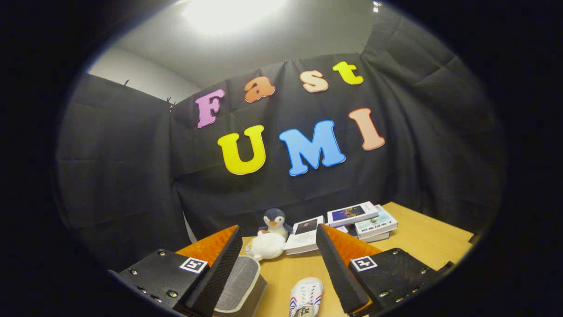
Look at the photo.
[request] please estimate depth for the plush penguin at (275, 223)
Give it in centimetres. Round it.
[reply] Around 64 cm.
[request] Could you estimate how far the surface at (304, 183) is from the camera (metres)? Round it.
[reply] Around 0.90 m.
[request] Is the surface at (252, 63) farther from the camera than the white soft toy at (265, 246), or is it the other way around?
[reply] The surface at (252, 63).
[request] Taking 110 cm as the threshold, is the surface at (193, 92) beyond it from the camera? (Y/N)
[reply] Y.
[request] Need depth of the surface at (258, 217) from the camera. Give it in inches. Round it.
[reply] Around 36 in.
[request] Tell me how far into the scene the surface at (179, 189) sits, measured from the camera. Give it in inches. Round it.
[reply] Around 39 in.
